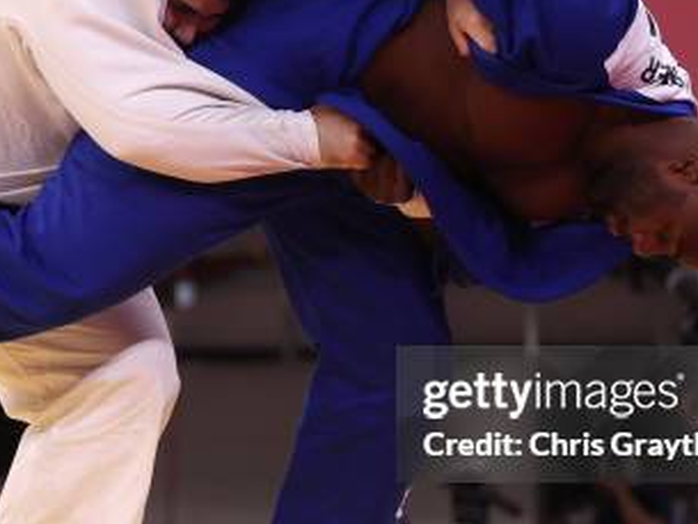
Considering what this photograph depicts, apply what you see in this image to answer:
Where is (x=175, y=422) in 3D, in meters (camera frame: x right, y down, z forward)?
(-0.69, 0.64, 19.96)

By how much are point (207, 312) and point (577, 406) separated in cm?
1412

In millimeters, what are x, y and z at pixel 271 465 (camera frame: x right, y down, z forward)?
(-308, 806, 19811)

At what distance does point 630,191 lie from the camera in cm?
558

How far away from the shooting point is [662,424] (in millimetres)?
5952

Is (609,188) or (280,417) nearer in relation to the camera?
(609,188)

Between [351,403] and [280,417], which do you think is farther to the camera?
[280,417]

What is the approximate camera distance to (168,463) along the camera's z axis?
1987cm

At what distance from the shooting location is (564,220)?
19.4 ft

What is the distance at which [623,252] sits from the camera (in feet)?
19.3

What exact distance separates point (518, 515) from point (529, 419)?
11.7 metres

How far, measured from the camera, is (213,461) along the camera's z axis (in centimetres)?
1990

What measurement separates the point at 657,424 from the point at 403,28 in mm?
568

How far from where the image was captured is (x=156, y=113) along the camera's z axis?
17.9ft

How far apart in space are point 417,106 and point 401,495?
597 millimetres

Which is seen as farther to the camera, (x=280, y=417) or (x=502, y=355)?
(x=280, y=417)

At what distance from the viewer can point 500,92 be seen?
5613mm

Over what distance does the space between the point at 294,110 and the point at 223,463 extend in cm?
1422

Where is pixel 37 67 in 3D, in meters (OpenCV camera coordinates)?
(-0.36, -0.22, 5.78)

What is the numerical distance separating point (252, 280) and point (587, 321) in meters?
1.78

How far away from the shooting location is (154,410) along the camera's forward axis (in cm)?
595
